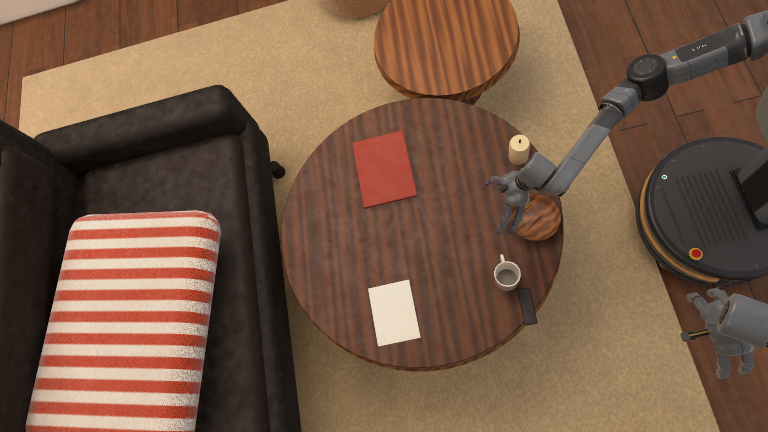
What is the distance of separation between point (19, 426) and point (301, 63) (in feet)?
6.930

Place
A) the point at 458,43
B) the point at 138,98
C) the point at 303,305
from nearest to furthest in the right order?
the point at 303,305 → the point at 458,43 → the point at 138,98

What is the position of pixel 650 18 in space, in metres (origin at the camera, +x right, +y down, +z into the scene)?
(1.347, -0.998, 2.725)

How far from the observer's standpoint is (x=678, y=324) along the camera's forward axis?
7.295 feet

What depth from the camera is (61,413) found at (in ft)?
5.994

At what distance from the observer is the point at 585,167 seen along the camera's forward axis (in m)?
2.515

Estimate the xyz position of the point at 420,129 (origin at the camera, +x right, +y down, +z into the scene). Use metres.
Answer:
(0.151, -0.358, 2.229)

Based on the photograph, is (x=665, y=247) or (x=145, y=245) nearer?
(x=145, y=245)

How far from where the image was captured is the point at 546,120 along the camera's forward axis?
262.9 centimetres

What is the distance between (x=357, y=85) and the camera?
2.898 metres

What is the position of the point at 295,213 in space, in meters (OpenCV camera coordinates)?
(-0.363, -0.010, 2.209)

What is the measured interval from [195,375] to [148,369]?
15.4cm

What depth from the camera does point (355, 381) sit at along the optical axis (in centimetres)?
239.0

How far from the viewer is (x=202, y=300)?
6.300ft

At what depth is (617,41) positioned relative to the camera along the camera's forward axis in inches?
106.96

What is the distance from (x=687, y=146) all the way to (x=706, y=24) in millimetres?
865

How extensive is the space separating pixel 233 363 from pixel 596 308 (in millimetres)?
1507

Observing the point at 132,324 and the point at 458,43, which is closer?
the point at 132,324

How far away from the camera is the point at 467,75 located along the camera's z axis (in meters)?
2.308

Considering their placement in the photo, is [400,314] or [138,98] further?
[138,98]

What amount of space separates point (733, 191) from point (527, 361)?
1060 mm

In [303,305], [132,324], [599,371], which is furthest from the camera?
[599,371]

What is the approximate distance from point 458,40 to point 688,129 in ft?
3.785
